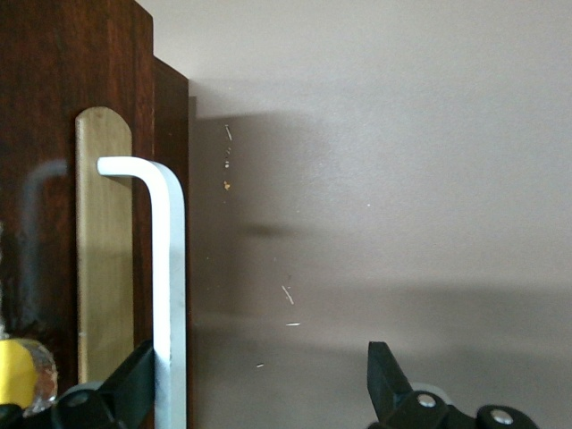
Seen from the camera, the handle bar located at [168, 269] lies at a depth of 13 cm.
The depth of the point at [135, 43] is 17 cm.
The point at [287, 184] is at a depth of 28 cm.
Of the point at [199, 264] and the point at [67, 174], the lower depth value goes to the point at [67, 174].
The point at [475, 96] sits 24 cm from the camera.
The camera is separated from the point at [80, 293] by 14 cm.
As the crow flies, the handle bar located at [168, 269] to the point at [135, 43] is 12 cm.
The distance between the lens and the point at [550, 194] is 23 cm.
